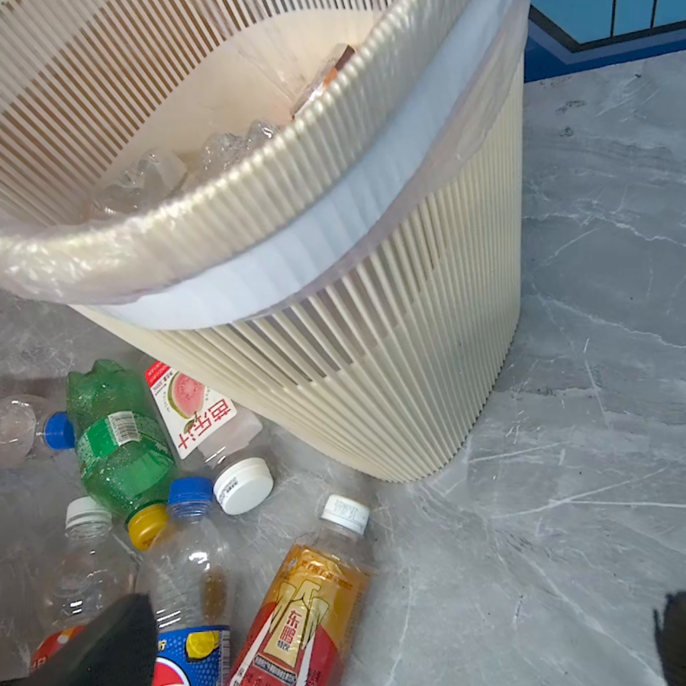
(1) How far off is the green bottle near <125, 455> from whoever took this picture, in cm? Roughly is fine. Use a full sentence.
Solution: The green bottle near <125, 455> lies at roughly 39 cm from the camera.
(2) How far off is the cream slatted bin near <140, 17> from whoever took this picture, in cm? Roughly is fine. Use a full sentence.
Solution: The cream slatted bin near <140, 17> lies at roughly 30 cm from the camera.
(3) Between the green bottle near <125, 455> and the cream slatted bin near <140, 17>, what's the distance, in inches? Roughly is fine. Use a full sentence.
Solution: The Euclidean distance from the green bottle near <125, 455> to the cream slatted bin near <140, 17> measures 11 in.
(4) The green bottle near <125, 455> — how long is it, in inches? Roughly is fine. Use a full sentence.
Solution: Measured end to end, the green bottle near <125, 455> is approximately 6 in.
